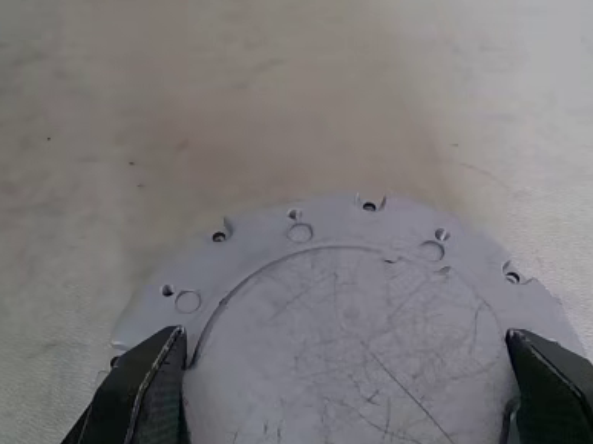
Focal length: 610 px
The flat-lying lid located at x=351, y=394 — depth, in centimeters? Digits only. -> 9.5
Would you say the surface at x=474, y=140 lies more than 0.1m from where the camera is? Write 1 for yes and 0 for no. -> 1
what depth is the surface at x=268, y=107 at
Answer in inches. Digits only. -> 6.4
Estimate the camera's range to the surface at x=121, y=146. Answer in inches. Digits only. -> 6.0
